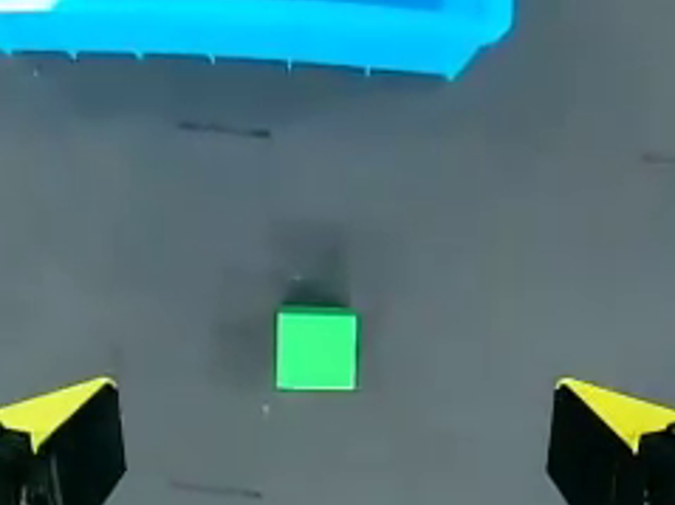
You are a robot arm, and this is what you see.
[request] Where in the image do you see a green cube, and how far from the camera (in centimeters)? Don't guess: give 'none' if it isn't shown.
[reply] column 317, row 348, 21.5 cm
[request] Quick one: depth of the box at column 213, row 32 in centimeters? Don't guess: give 'none' if it isn't shown.
[reply] 21.3
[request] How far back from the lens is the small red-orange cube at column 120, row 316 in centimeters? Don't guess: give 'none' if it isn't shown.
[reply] none
